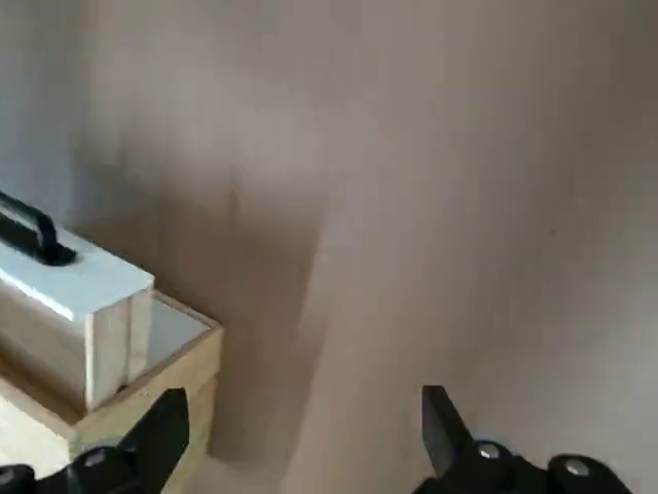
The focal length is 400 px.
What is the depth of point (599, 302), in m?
0.318
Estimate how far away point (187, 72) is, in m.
0.413
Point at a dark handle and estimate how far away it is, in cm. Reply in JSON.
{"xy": [37, 242], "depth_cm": 35.5}
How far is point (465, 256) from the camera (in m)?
0.352
